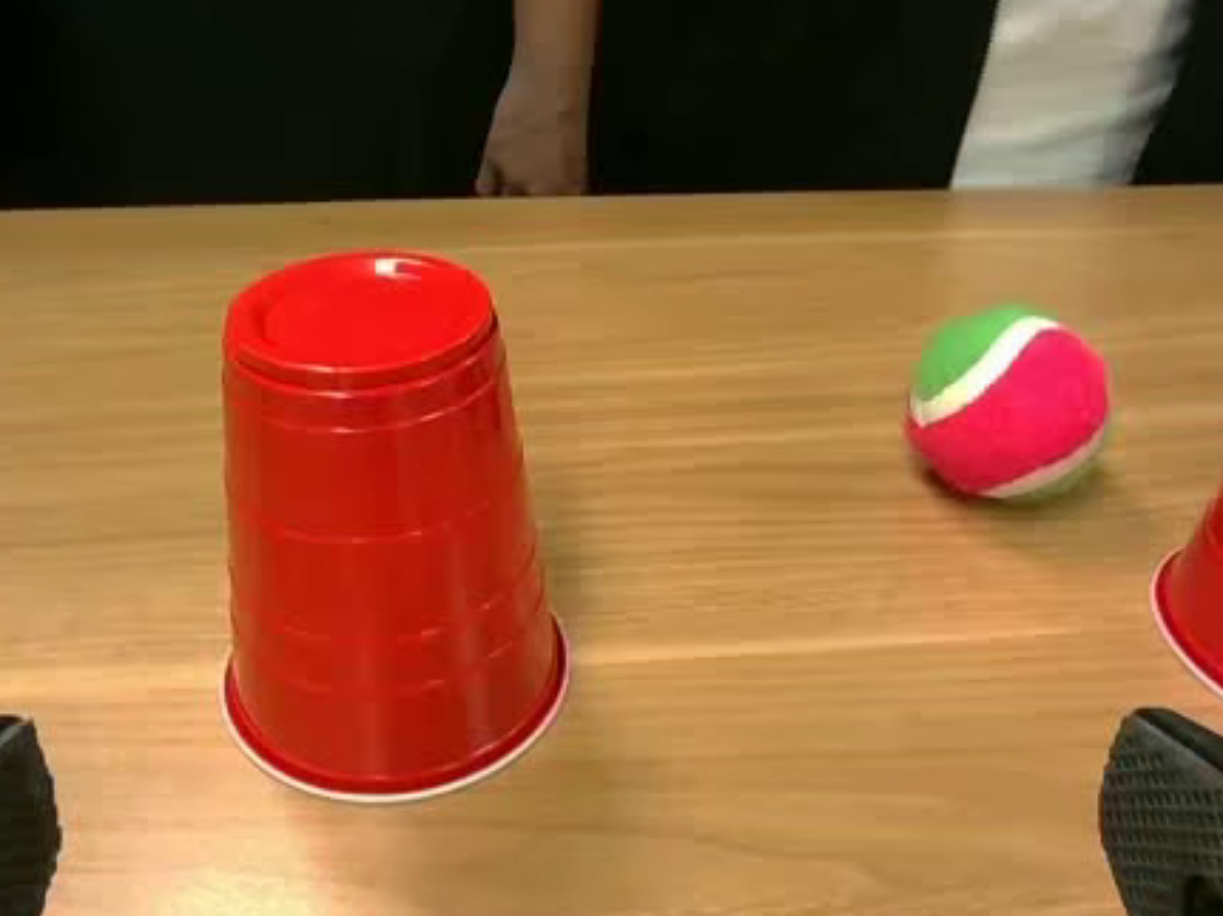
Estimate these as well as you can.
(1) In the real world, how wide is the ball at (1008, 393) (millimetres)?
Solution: Best guess: 60 mm.
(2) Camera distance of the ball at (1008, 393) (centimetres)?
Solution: 34.8 cm from the camera.
